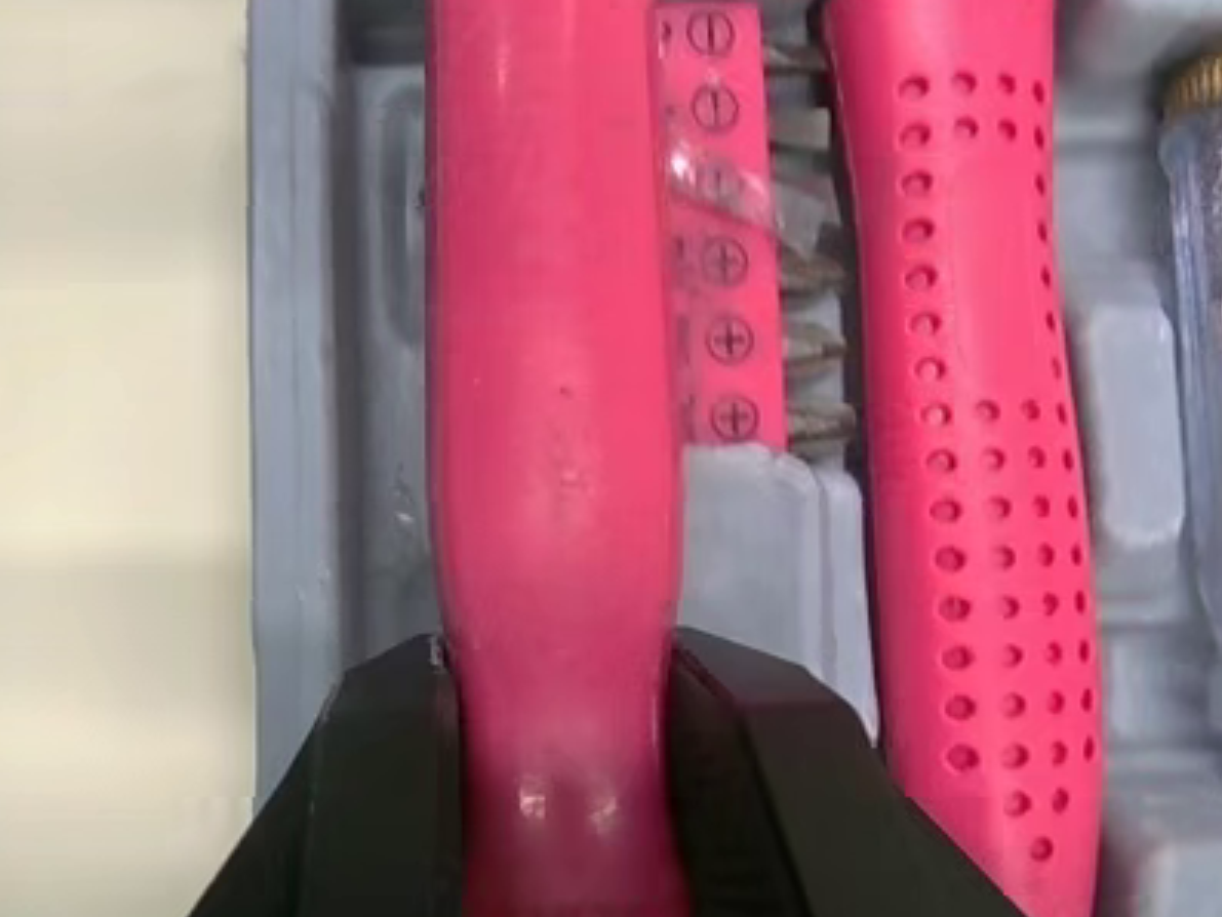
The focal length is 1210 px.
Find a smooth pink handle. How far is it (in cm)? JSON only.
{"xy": [937, 35], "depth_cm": 11.5}
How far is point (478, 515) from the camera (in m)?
0.091
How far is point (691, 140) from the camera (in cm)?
11.9
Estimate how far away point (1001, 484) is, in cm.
11.2
